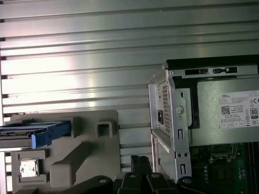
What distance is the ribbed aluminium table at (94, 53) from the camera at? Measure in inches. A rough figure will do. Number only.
15
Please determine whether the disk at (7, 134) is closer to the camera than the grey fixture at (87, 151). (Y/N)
Y
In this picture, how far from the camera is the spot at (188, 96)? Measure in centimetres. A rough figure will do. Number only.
20
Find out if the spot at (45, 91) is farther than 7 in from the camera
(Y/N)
Y
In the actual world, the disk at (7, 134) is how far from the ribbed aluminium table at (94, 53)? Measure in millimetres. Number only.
225
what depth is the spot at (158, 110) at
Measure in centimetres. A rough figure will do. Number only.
34
